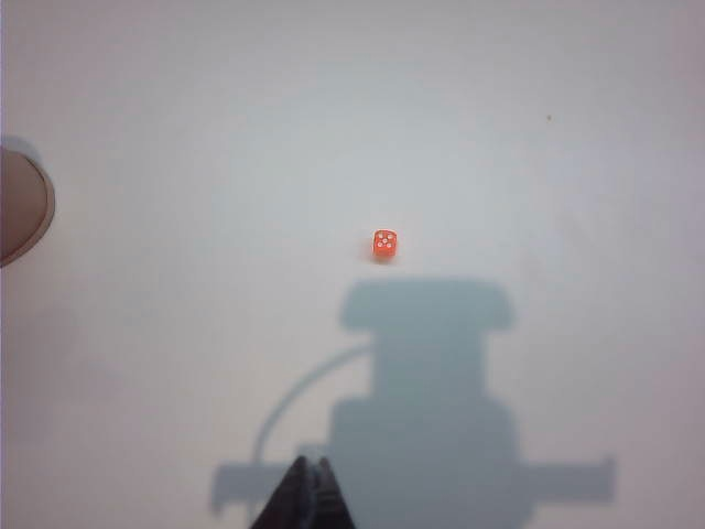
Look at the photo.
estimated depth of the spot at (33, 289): 27.8 cm.
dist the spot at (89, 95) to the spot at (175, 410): 19.7 cm.
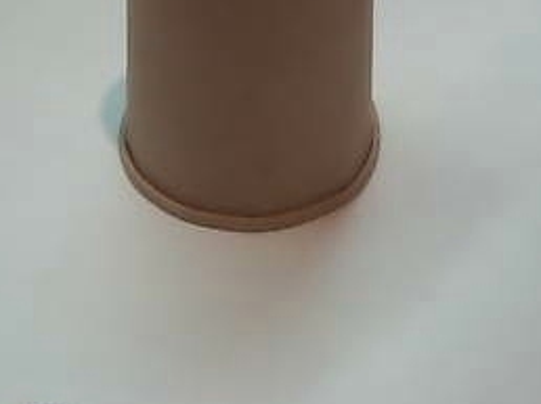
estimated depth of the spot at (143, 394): 21.1 cm.
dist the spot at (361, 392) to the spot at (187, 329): 4.3 cm.
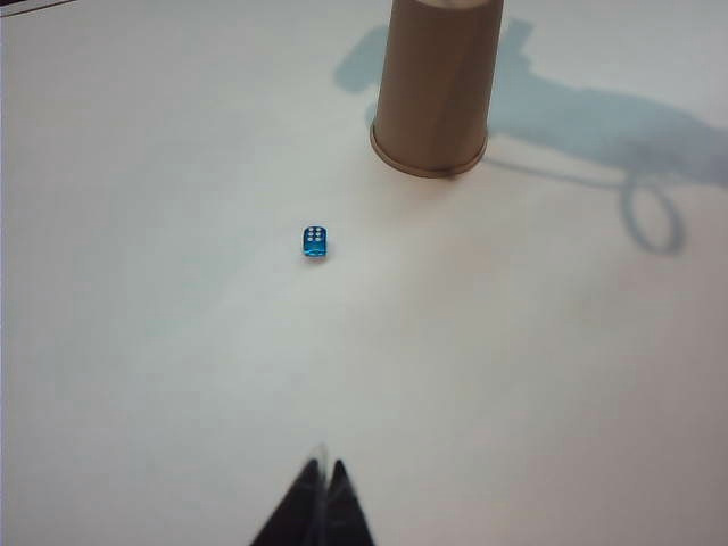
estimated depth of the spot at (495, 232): 28.2 cm.
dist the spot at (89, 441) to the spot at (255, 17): 32.4 cm.
